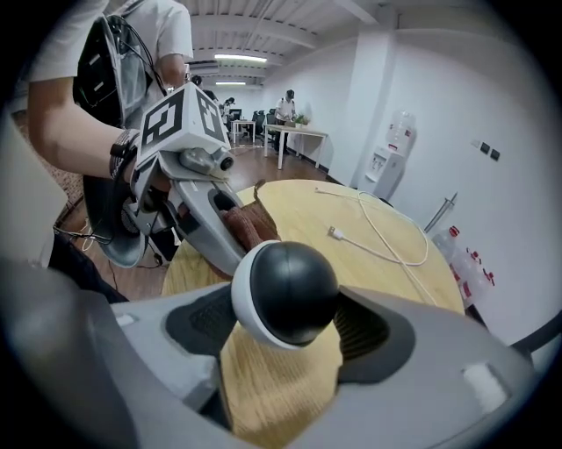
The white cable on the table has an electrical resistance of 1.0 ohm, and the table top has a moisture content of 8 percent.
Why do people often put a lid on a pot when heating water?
A lid keeps the heat in, so the water boils faster.
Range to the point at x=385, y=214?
Its depth is about 13.5 inches.
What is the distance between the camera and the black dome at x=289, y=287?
3.4 inches or so.
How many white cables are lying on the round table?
There is one white cable on the table.
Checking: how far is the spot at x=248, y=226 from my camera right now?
Looks like 4.7 inches.
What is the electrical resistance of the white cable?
The white cable has a resistance of 1.0 ohm.
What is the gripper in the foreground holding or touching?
A round black and white object.
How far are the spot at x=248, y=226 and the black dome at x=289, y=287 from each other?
Looks like 2.5 inches.
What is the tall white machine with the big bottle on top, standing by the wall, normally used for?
It is a water dispenser, used for serving drinking water.
